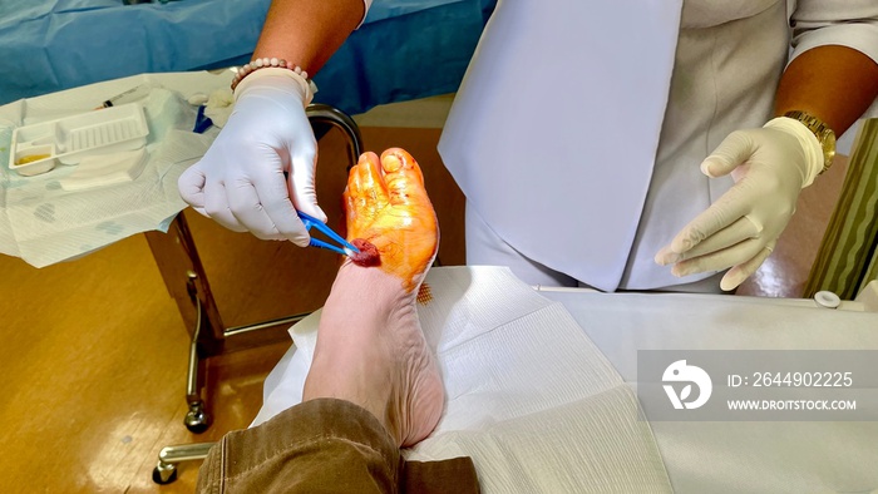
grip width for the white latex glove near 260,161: 9.1 cm.
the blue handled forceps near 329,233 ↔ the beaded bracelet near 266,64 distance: 16.1 cm.
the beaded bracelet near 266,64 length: 5.9 cm.
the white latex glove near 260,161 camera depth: 77.0 cm.
